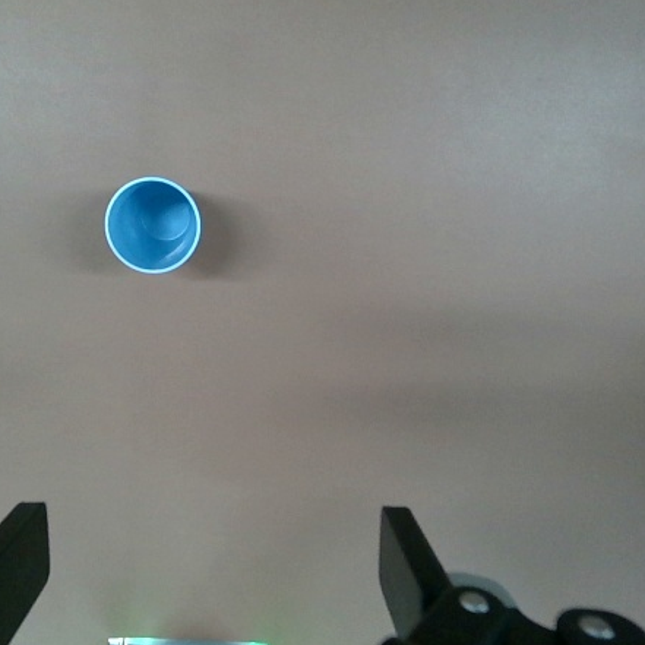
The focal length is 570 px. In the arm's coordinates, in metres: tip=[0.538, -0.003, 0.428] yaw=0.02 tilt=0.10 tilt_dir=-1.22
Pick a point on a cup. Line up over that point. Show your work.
Cup: pixel (154, 215)
Going straight down, the gripper lands at: (228, 282)
Gap right in the picture ≈ -0.072 m
Gap up in the picture ≈ 0.068 m
Picture right, in the arm's axes = (cos(yaw), sin(yaw)) = (cos(0.02), sin(0.02)) = (1.000, 0.020)
Picture up, in the arm's axes = (-sin(yaw), cos(yaw)) = (-0.020, 1.000)
Move = gap right × picture right + gap up × picture up = -0.072 × (1.000, 0.020) + 0.068 × (-0.020, 1.000) = (-0.073, 0.067) m
New position = tip + move = (0.538, -0.003) + (-0.073, 0.067) = (0.465, 0.064) m
Length of the move = √((-0.073)² + 0.067²) = 0.099 m
Lined up already (within 0.02 m)? 0.099 ≥ 0.02, so no
